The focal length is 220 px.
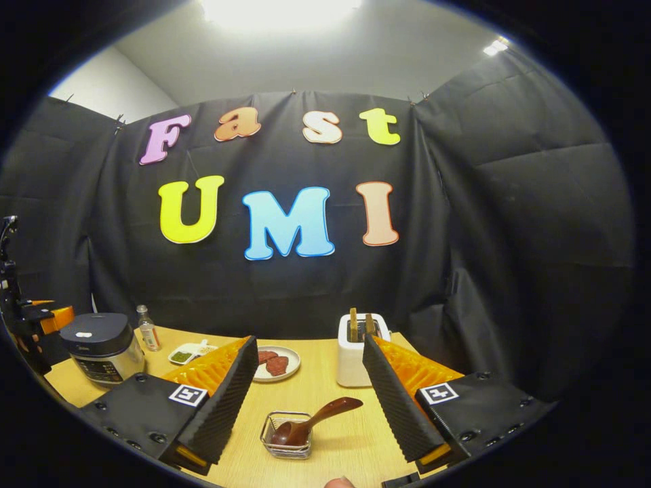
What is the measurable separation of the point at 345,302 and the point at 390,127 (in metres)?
1.074

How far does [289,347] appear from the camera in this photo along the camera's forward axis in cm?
69.3

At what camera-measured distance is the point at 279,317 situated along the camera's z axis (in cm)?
84.5

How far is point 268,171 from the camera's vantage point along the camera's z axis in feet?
2.955

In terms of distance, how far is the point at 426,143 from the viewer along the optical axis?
1.024 metres

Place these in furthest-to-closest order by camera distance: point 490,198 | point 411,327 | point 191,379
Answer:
point 411,327
point 490,198
point 191,379

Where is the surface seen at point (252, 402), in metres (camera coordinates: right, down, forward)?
(-0.168, 0.437, 0.371)

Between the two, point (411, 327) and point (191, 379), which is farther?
point (411, 327)

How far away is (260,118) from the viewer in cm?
92.1

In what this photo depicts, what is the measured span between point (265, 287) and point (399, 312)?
631 mm

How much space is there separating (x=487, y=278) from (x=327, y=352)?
72.2 cm

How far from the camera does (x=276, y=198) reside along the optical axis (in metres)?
0.896

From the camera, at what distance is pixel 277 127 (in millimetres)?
927

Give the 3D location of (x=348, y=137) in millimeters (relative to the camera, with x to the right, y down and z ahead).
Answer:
(124, -613, 980)

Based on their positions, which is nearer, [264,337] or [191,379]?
[191,379]

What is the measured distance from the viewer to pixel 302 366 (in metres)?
0.562

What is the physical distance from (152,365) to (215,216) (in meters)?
0.724
